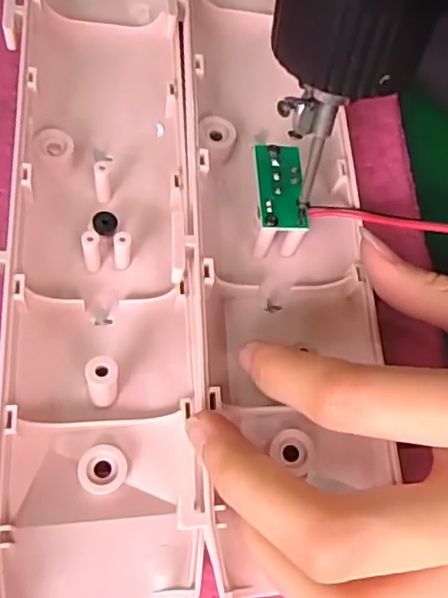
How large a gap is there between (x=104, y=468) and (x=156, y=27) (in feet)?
0.53

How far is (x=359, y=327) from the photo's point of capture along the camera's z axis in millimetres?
181

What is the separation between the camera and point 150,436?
17.8 cm

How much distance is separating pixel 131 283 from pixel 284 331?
0.05m

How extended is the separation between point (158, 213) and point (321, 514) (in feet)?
0.40

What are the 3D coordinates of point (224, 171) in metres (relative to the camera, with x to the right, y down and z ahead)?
(0.001, -0.044, 0.208)

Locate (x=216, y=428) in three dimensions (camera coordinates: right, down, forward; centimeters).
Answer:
(-0.1, 3.0, 13.9)

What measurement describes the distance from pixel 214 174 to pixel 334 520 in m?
0.13

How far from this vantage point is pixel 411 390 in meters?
0.13

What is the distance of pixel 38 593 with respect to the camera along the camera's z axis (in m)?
0.15

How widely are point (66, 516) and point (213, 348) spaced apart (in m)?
0.06

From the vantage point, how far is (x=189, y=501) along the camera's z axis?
0.14 m

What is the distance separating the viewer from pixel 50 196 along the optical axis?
0.20 meters

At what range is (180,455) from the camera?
6.90 inches

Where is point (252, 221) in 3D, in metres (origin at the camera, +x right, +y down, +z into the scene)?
(0.011, -0.025, 0.199)

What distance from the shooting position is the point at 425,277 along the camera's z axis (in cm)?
16.4

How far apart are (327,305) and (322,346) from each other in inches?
0.53

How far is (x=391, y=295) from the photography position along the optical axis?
16.8 cm
